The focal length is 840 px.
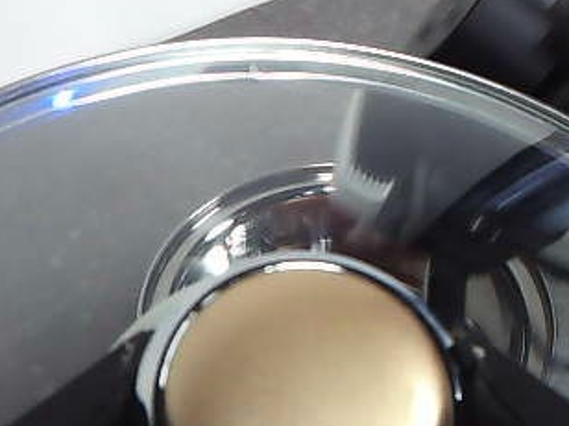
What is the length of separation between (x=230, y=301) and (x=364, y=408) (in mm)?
22

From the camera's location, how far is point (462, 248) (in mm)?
255

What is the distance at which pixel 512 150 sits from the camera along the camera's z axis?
23.9 cm

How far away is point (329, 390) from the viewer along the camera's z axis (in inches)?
4.01

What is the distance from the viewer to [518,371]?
11.1cm

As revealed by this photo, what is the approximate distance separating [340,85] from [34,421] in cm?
15.9

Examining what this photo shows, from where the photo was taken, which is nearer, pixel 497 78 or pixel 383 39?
pixel 497 78

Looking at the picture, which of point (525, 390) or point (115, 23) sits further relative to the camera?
point (115, 23)

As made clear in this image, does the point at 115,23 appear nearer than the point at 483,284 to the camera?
No

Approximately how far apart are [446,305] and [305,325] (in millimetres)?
163

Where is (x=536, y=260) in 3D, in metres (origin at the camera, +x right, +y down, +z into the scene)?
(0.075, 0.014, 0.248)

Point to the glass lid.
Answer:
(28,257)

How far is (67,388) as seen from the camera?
110mm

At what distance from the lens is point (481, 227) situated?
0.251 m

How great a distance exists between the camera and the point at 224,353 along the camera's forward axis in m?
0.104

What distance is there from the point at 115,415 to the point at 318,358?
0.026 metres

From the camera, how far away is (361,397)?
10.2 cm

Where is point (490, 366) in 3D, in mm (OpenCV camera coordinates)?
(28, 21, 115)
